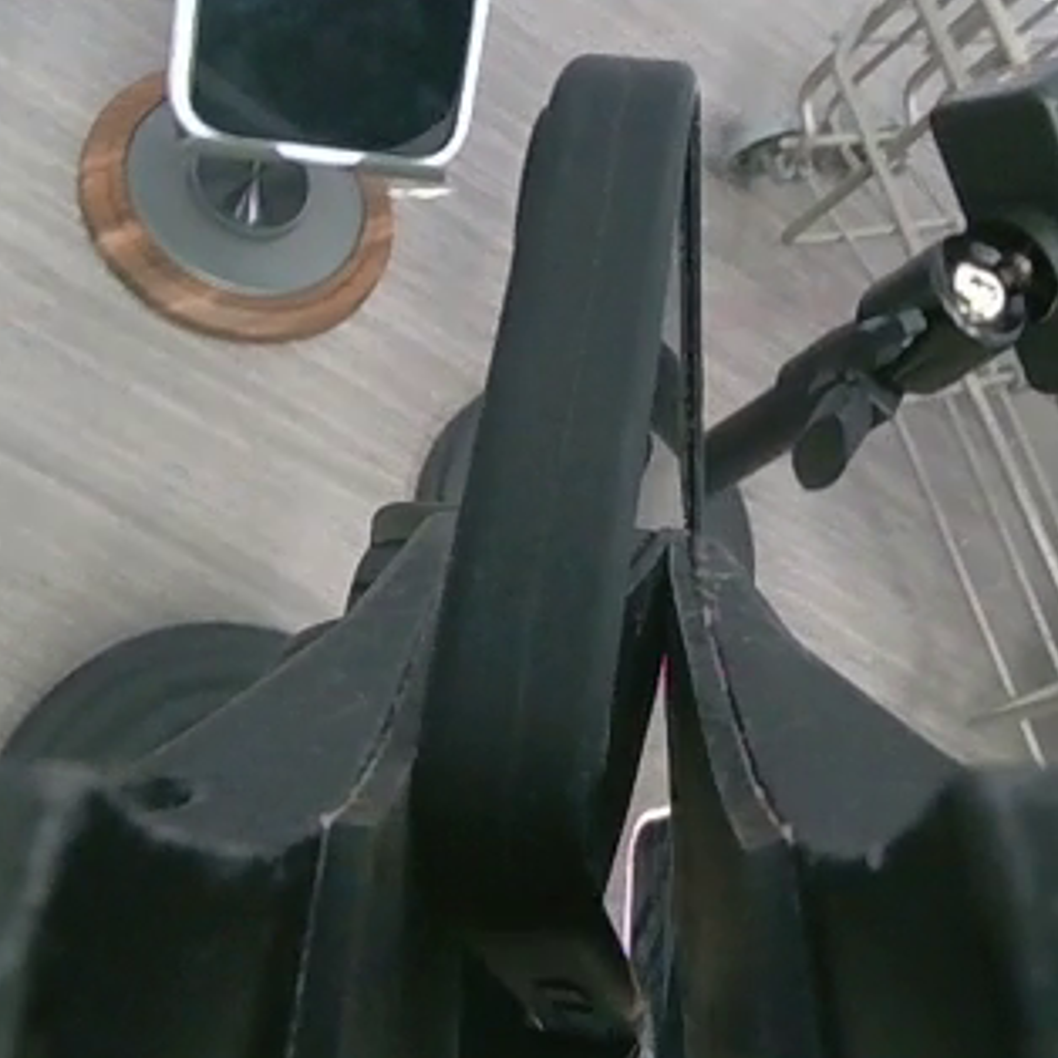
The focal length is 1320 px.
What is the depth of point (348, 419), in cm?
38.9
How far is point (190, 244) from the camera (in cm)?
37.4
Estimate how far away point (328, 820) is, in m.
0.069
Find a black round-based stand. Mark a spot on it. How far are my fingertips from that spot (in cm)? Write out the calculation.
Where the fingertips would meet: pixel (573, 566), depth ≈ 14.9 cm
Black round-based stand: pixel (244, 247), depth ≈ 38.2 cm
Forward = object depth - fingertip depth = 38.2 - 14.9 = 23.3 cm
Right of the fingertips ≈ -10.0 cm
Down from the fingertips ≈ -6.4 cm
Straight-line distance = √(forward² + right² + down²) = √(23.3² + (-10.0)² + (-6.4)²) = 26.2 cm
